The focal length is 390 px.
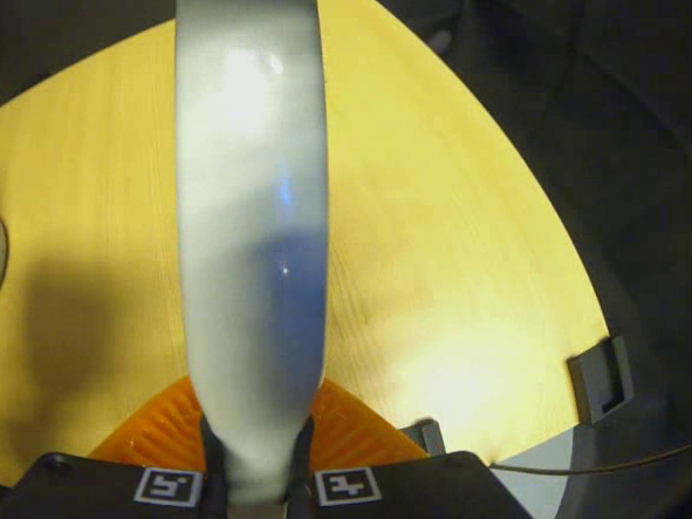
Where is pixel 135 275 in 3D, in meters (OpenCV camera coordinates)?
(-0.197, 0.022, 0.313)

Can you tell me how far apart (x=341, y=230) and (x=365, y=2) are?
0.43m

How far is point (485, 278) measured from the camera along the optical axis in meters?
0.31

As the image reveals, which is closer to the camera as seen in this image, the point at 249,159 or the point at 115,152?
the point at 249,159

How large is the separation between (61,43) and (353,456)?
0.72 meters

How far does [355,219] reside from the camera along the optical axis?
32.5 centimetres

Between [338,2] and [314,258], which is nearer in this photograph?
[314,258]

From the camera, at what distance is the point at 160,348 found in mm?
291

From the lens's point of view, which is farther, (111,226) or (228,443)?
(111,226)

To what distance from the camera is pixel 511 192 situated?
332 mm

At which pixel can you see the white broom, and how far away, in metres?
[251,203], 0.082 metres

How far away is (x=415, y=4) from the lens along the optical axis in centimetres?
64.6

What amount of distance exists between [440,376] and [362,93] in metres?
0.33

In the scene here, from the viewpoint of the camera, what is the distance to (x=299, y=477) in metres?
0.08

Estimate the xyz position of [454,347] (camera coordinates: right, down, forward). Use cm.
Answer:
(9.0, 8.0, 28.7)

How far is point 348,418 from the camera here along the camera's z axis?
105 millimetres

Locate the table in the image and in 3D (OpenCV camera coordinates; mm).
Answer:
(433, 261), at (75, 3, 311)

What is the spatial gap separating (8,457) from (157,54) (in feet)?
2.16

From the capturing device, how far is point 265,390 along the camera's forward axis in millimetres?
92
